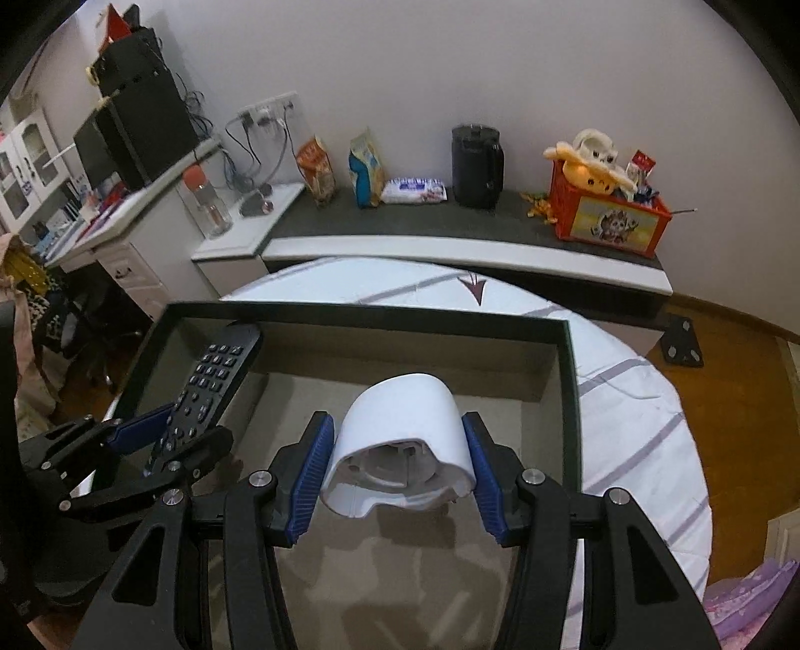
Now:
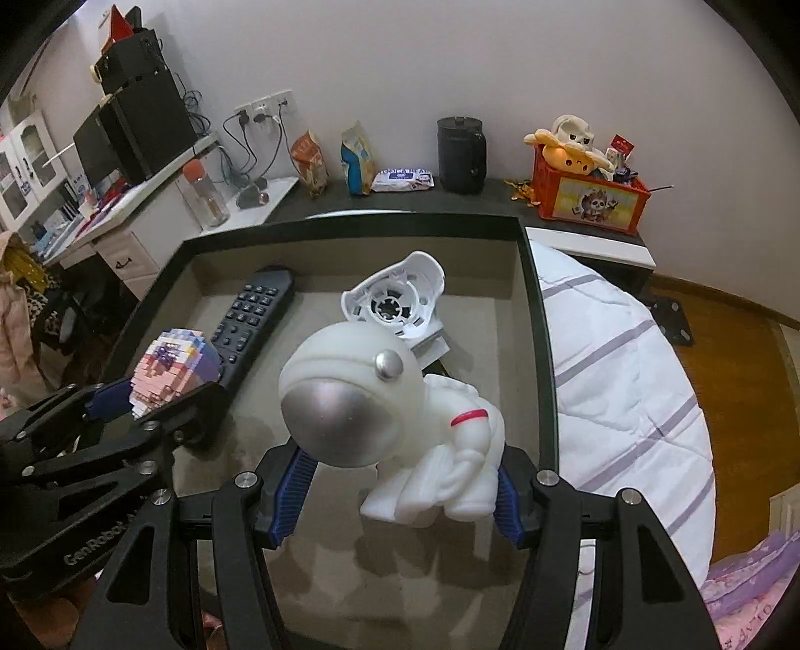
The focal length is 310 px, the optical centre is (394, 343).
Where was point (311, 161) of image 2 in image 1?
[318, 169]
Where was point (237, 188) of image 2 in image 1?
[240, 194]
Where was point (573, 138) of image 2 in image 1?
[596, 155]
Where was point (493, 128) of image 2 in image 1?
[509, 136]
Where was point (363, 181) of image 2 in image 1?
[372, 191]
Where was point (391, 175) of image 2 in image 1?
[402, 186]
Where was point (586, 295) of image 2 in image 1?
[619, 391]
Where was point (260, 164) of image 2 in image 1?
[265, 169]
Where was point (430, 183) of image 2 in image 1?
[443, 195]
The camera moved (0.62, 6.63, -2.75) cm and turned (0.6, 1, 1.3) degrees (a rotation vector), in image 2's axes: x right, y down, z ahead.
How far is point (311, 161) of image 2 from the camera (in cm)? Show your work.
In image 1: (318, 169)
Lens distortion: too large to triangulate
Estimated depth ≈ 85.1 cm
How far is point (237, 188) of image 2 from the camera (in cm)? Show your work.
In image 1: (240, 194)
Lens distortion: too large to triangulate
Estimated depth ≈ 102.3 cm
